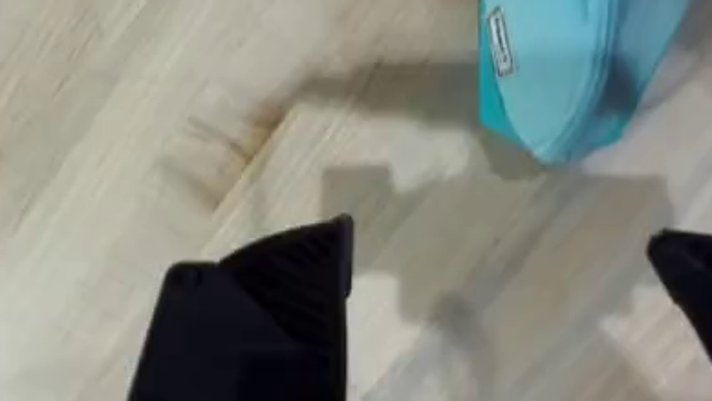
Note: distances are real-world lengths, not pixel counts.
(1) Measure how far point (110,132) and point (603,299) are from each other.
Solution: approx. 302 mm
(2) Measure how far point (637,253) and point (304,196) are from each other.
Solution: approx. 190 mm
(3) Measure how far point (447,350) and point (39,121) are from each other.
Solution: approx. 280 mm
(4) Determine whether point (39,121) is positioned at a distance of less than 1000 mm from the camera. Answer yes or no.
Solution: yes
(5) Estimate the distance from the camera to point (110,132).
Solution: approx. 399 mm
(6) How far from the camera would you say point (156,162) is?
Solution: approx. 397 mm
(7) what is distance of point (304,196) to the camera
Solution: approx. 389 mm
